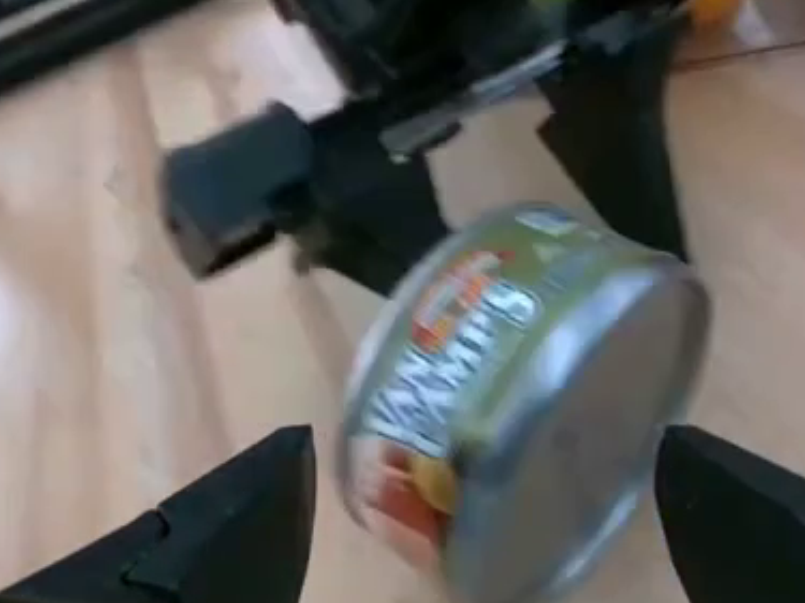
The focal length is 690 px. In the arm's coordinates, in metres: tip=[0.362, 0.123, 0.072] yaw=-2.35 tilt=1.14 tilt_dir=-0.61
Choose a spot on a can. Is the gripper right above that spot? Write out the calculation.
Can: pixel (520, 415)
Going straight down, the gripper lands at: (495, 474)
Offset right in the image ≈ 0.006 m
Offset up in the image ≈ 0.007 m
Image right, in the arm's axes = (cos(yaw), sin(yaw)) = (cos(-2.35), sin(-2.35)) = (-0.703, -0.711)
Image up, in the arm's axes = (-sin(yaw), cos(yaw)) = (0.711, -0.703)
Move = offset right × image right + offset up × image up = 0.006 × (-0.703, -0.711) + 0.007 × (0.711, -0.703) = (0.001, -0.009) m
New position = tip + move = (0.362, 0.123) + (0.001, -0.009) = (0.363, 0.114) m
Length of the move = √(0.001² + (-0.009)²) = 0.009 m
Lined up (within 0.02 m)? 0.009 < 0.02, so yes
